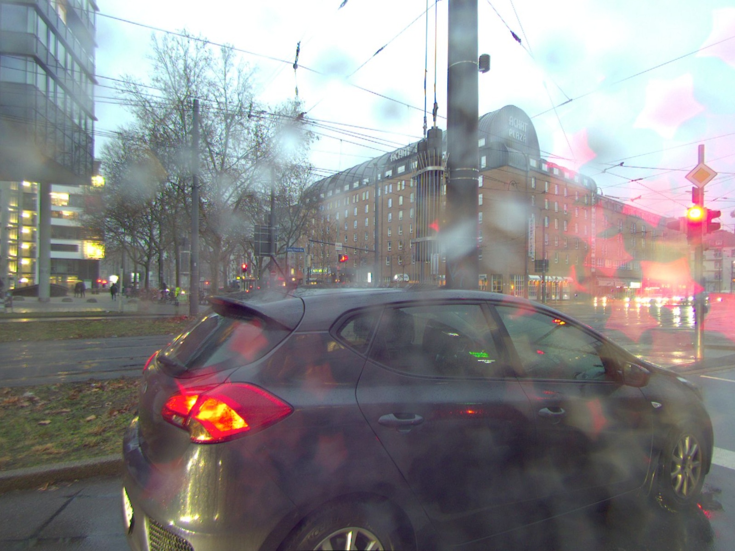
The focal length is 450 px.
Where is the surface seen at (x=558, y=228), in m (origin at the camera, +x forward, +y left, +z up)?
(79.13, -32.80, 7.76)

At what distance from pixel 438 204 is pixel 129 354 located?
7.54 meters

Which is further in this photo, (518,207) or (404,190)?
(518,207)

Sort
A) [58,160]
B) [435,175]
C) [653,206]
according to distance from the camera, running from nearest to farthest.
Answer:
[435,175] < [653,206] < [58,160]

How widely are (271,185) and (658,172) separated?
3135 centimetres

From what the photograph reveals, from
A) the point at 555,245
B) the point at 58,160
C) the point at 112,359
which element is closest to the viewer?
the point at 112,359

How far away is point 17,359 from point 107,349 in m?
1.82

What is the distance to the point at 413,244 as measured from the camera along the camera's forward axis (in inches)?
252

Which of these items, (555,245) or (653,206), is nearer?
(653,206)

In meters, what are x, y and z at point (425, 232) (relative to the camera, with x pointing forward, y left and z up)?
(6.14, -0.78, 0.56)

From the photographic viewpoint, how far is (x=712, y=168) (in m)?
10.2

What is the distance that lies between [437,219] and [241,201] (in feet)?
103

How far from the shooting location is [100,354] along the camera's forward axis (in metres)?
9.58

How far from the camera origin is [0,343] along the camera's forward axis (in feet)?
36.2

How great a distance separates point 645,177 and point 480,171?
270 inches

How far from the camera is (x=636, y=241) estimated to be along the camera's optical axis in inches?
436

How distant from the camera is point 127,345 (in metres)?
10.8

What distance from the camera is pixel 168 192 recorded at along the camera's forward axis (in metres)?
35.3

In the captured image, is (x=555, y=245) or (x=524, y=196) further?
(x=555, y=245)

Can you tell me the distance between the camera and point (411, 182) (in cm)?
644

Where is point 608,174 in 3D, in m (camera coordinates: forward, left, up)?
(11.21, -5.81, 2.36)

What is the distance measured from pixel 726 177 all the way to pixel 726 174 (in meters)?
0.06

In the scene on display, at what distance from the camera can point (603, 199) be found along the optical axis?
11374 mm
